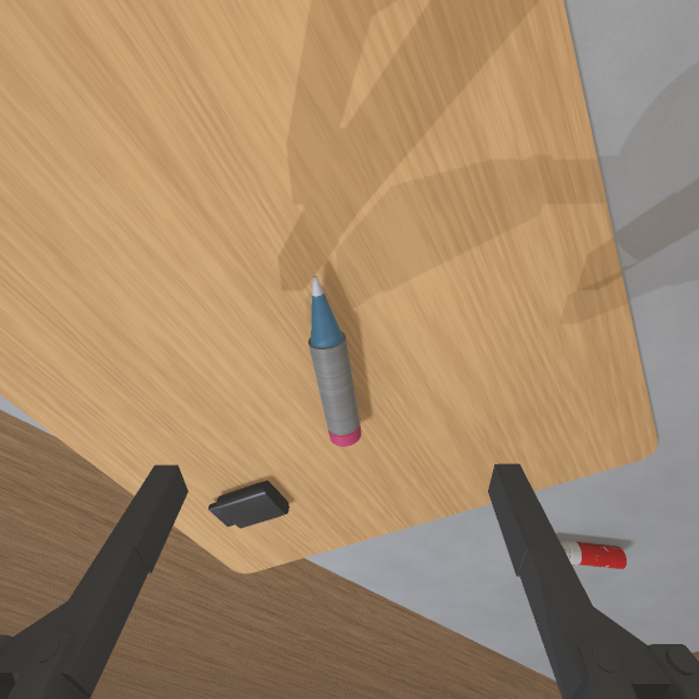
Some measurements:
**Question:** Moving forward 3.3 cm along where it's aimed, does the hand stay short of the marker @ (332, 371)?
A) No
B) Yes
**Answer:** B

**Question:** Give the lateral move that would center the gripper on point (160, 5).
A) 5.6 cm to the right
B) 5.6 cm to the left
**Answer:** B

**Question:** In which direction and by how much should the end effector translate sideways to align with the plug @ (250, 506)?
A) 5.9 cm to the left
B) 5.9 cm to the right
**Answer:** A

